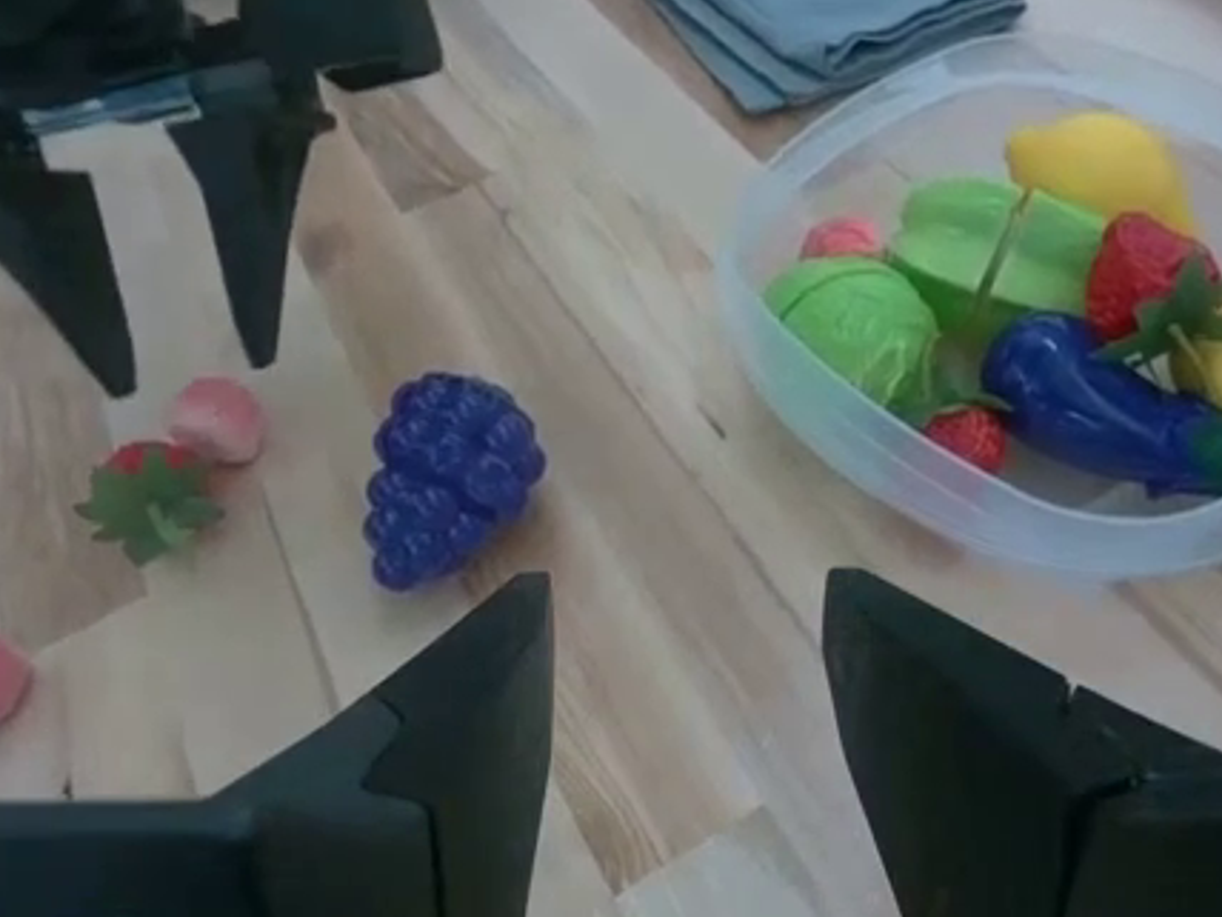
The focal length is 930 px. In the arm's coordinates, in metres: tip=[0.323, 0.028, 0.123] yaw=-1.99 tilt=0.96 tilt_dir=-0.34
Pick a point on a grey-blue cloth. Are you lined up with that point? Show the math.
Grey-blue cloth: at (806, 7)
Spot straight below the gripper: (711, 849)
Offset right in the picture ≈ 0.065 m
Offset up in the picture ≈ 0.336 m
Picture right, in the arm's axes = (cos(yaw), sin(yaw)) = (cos(-1.99), sin(-1.99)) = (-0.407, -0.913)
Picture up, in the arm's axes = (-sin(yaw), cos(yaw)) = (0.913, -0.407)
Move = offset right · picture right + offset up · picture up = 0.065 · (-0.407, -0.913) + 0.336 · (0.913, -0.407) = (0.280, -0.196) m
Target = tip + move = (0.323, 0.028) + (0.280, -0.196) = (0.603, -0.168) m
Distance to move = √(0.280² + (-0.196)²) = 0.342 m
Lined up (within 0.02 m)? 0.342 ≥ 0.02, so no
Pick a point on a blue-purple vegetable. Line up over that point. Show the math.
Blue-purple vegetable: at (1143, 435)
Spot straight below the gripper: (711, 849)
Offset right in the picture ≈ 0.118 m
Offset up in the picture ≈ 0.091 m
Picture right, in the arm's axes = (cos(yaw), sin(yaw)) = (cos(-1.99), sin(-1.99)) = (-0.407, -0.913)
Picture up, in the arm's axes = (-sin(yaw), cos(yaw)) = (0.913, -0.407)
Move = offset right · picture right + offset up · picture up = 0.118 · (-0.407, -0.913) + 0.091 · (0.913, -0.407) = (0.035, -0.145) m
Target = tip + move = (0.323, 0.028) + (0.035, -0.145) = (0.358, -0.117) m
Distance to move = √(0.035² + (-0.145)²) = 0.149 m
Lined up before moving (within 0.02 m)? 0.149 ≥ 0.02, so no
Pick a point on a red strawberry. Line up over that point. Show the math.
Red strawberry: at (977, 438)
Spot straight below the gripper: (711, 849)
Offset right in the picture ≈ 0.077 m
Offset up in the picture ≈ 0.092 m
Picture right, in the arm's axes = (cos(yaw), sin(yaw)) = (cos(-1.99), sin(-1.99)) = (-0.407, -0.913)
Picture up, in the arm's axes = (-sin(yaw), cos(yaw)) = (0.913, -0.407)
Move = offset right · picture right + offset up · picture up = 0.077 · (-0.407, -0.913) + 0.092 · (0.913, -0.407) = (0.053, -0.108) m
Target = tip + move = (0.323, 0.028) + (0.053, -0.108) = (0.376, -0.080) m
Distance to move = √(0.053² + (-0.108)²) = 0.120 m
Lined up before moving (within 0.02 m)? 0.120 ≥ 0.02, so no
